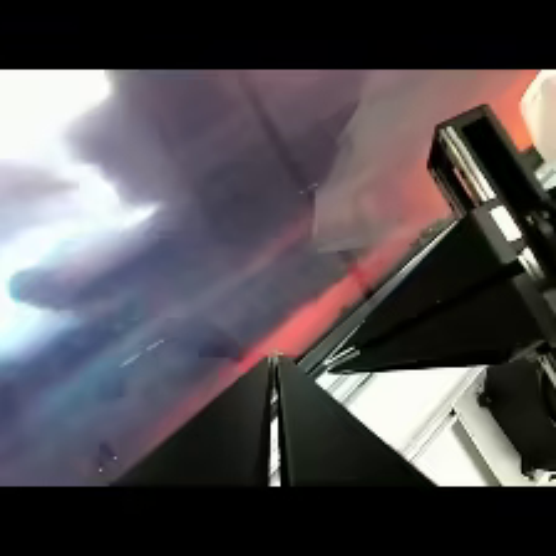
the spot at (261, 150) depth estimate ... 50.0 cm.
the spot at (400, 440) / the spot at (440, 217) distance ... 26.4 cm.
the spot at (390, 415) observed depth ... 61.0 cm.
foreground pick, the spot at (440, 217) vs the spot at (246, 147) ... The spot at (246, 147).
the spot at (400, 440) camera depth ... 60.7 cm.
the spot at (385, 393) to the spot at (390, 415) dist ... 2.3 cm.
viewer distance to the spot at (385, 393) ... 61.3 cm.
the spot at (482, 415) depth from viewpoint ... 64.2 cm.
